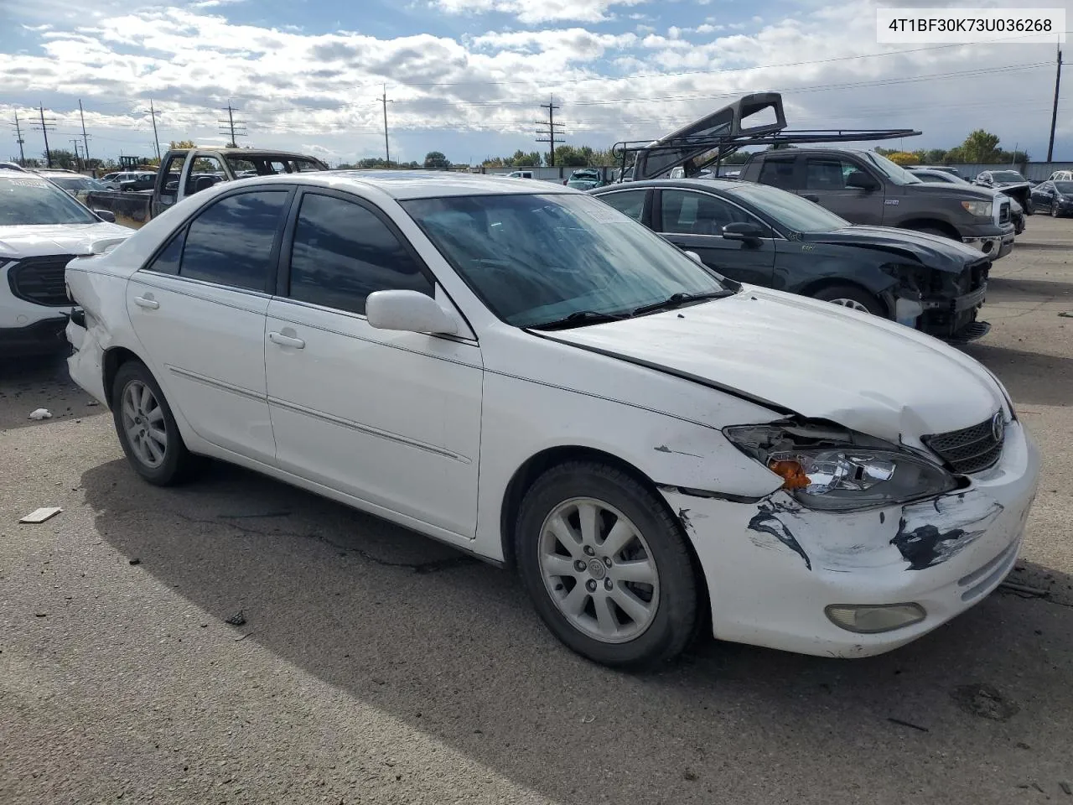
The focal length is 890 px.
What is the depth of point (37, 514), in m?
4.605
